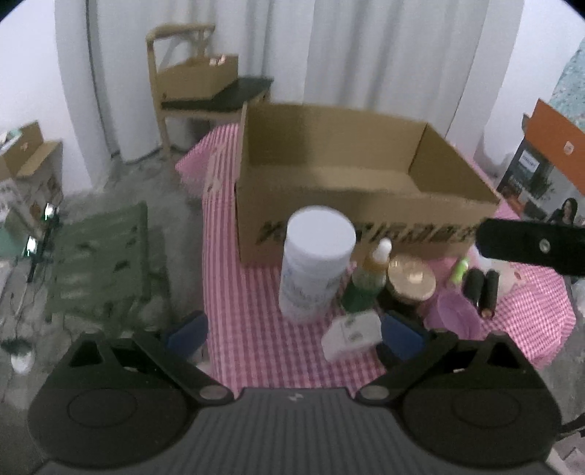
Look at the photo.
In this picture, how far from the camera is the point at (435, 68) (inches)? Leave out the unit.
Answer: 43.3
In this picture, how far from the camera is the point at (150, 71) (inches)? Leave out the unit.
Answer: 28.0
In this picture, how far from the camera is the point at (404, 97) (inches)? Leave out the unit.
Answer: 49.1
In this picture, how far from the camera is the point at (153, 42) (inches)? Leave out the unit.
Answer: 24.8
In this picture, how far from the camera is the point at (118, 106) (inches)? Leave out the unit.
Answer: 39.5
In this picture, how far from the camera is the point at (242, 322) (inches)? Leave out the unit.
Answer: 10.2
